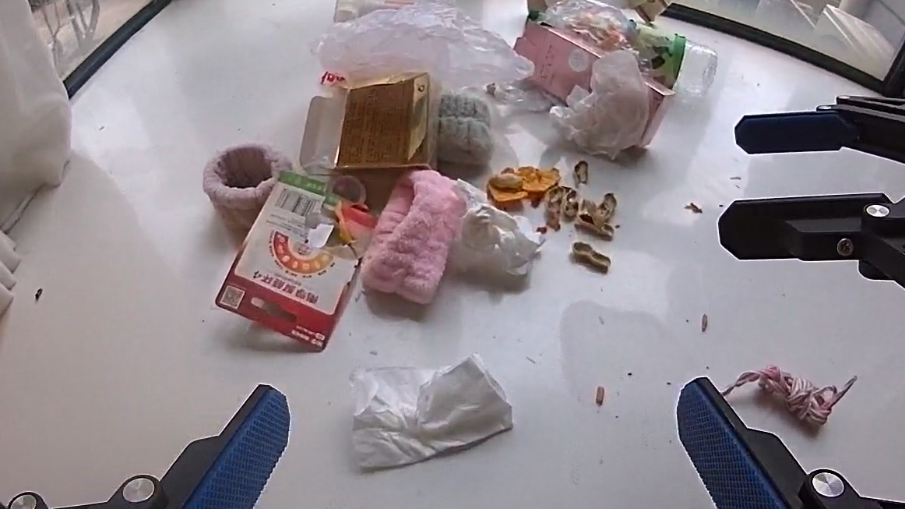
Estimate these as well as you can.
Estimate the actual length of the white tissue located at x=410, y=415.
I'd put the white tissue located at x=410, y=415 at 8.7 cm.

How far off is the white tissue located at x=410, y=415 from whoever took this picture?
25.7 cm or so.

